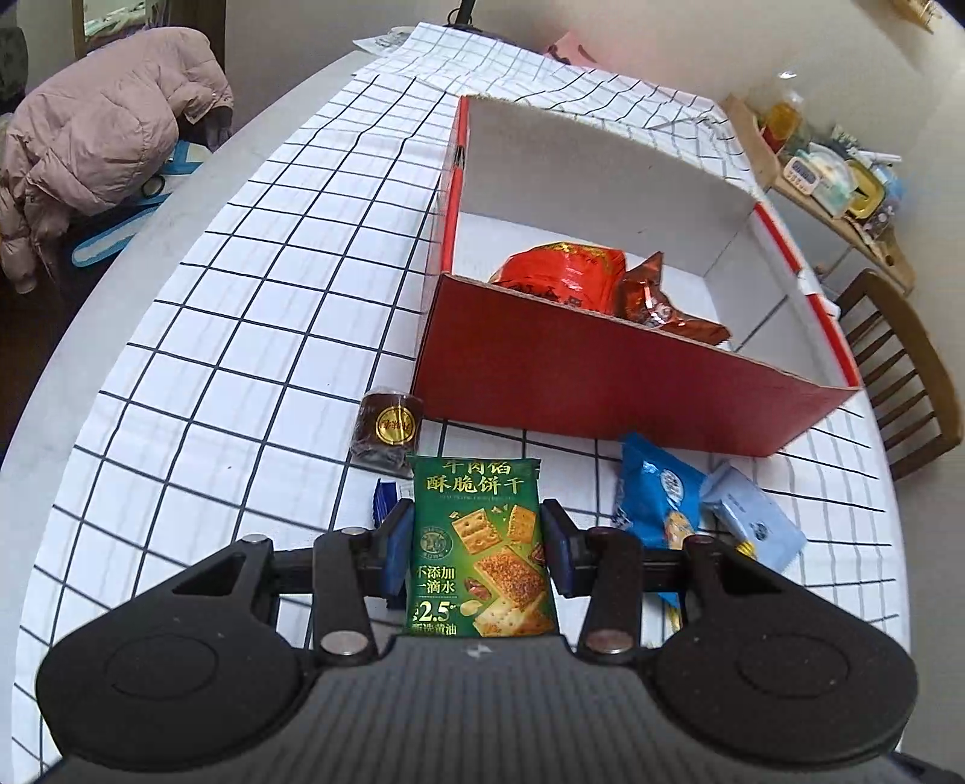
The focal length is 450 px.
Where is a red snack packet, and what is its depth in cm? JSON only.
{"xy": [567, 273], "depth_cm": 24.2}
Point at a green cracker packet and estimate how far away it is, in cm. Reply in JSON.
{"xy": [477, 564], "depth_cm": 13.0}
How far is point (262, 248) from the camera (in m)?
0.290
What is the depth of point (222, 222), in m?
0.294
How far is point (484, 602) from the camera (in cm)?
12.1
